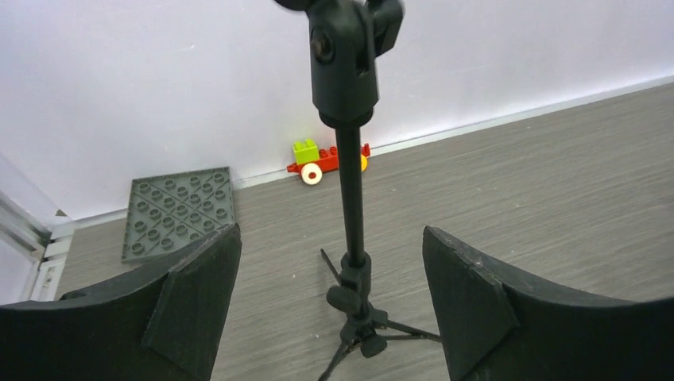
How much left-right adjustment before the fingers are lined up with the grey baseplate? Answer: left by 7.8 inches
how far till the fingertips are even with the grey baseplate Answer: 7.4 inches
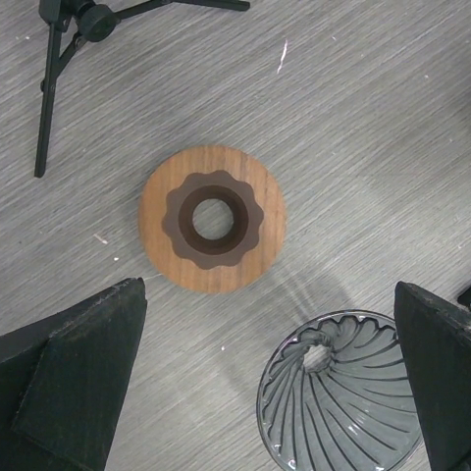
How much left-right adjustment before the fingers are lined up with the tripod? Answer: left by 3.8 inches
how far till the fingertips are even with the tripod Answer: 6.4 inches
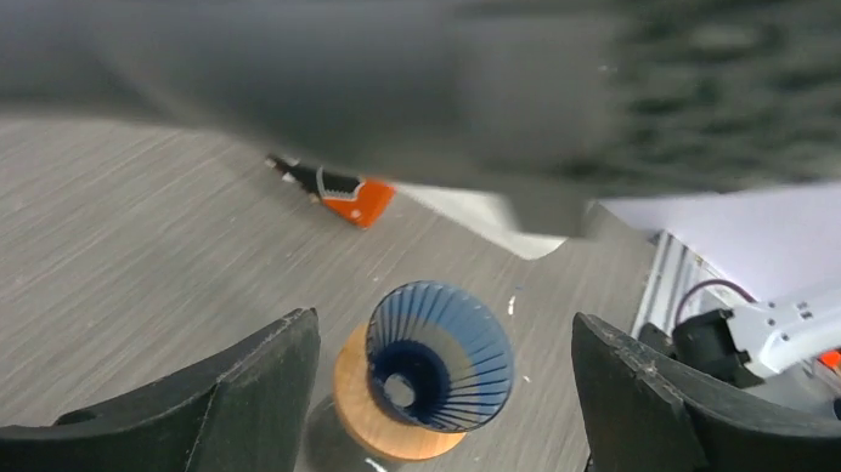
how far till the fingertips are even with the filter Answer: 4.0 inches
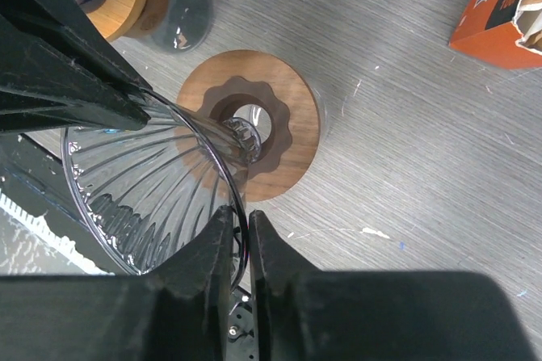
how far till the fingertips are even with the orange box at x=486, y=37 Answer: 5.1 inches
